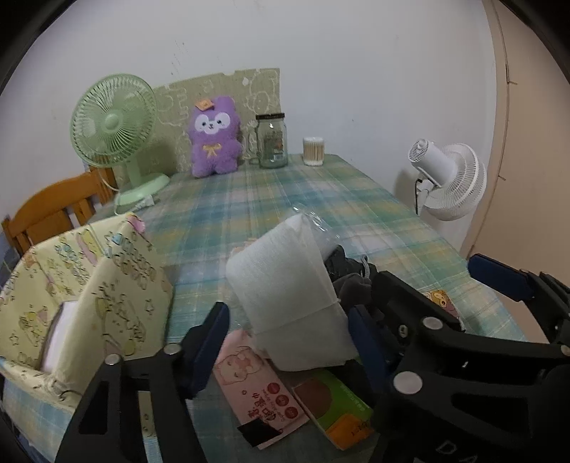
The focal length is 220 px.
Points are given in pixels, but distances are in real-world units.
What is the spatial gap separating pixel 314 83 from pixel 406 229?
511mm

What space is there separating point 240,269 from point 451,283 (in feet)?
0.755

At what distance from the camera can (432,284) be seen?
0.203 metres

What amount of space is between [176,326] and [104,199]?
0.646 meters

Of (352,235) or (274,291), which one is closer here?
(274,291)

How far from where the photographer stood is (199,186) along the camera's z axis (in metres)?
0.459

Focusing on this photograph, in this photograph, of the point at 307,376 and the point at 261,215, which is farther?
the point at 261,215

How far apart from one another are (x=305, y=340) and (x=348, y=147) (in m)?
0.675

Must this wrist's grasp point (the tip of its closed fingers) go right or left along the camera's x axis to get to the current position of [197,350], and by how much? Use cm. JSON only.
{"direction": "left", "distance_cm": 3.5}

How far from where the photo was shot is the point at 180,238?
293 millimetres

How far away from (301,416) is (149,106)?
1.872ft

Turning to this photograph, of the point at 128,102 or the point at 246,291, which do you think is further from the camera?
the point at 128,102

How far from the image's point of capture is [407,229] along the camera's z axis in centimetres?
28.9

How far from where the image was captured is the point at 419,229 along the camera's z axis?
0.289 metres

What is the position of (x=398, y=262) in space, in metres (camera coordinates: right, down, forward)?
(0.131, 0.016, 0.235)

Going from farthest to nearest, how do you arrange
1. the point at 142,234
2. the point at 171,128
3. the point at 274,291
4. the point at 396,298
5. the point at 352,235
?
the point at 171,128 → the point at 352,235 → the point at 142,234 → the point at 274,291 → the point at 396,298

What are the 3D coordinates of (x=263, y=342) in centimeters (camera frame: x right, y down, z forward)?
(-1.6, 6.2, 13.6)

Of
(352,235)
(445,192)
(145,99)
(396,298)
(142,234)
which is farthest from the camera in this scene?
(445,192)

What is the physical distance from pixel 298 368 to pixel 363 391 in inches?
1.79

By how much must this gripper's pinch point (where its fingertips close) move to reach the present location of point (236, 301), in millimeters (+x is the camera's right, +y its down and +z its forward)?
(-48, 16, 72)

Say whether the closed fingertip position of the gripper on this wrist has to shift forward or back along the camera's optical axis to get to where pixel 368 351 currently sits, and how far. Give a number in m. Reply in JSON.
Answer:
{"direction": "back", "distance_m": 0.055}

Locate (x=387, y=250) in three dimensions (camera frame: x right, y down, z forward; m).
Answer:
(0.124, 0.002, 0.253)

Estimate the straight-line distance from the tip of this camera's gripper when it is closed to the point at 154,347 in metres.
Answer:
0.113

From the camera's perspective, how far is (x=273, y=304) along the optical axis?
126 millimetres

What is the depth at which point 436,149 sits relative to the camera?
496mm

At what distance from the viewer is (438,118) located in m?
0.597

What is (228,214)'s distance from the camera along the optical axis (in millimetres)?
341
